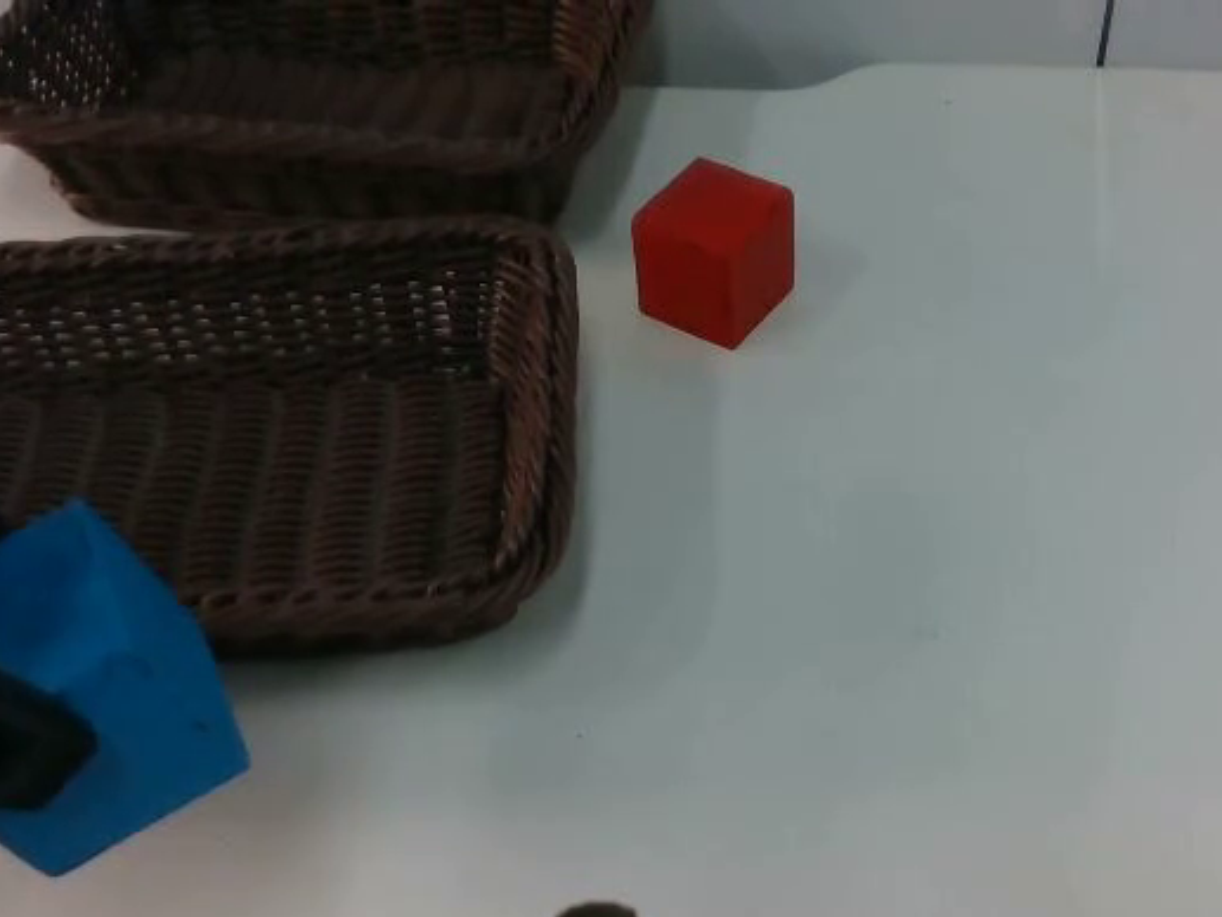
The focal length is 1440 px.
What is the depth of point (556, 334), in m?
0.510
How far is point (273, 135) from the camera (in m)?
0.588
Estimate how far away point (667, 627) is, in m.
0.499
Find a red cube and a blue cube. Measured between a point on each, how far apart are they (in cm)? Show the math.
Red cube: pixel (712, 249), depth ≈ 55.9 cm
Blue cube: pixel (93, 674), depth ≈ 28.1 cm
Offset in the image plane ≈ 19.5 cm
Depth offset = 55.9 - 28.1 = 27.8 cm
Straight-line distance = sqrt(offset in the image plane^2 + depth offset^2) = sqrt(19.5^2 + 27.8^2) = 34.0 cm
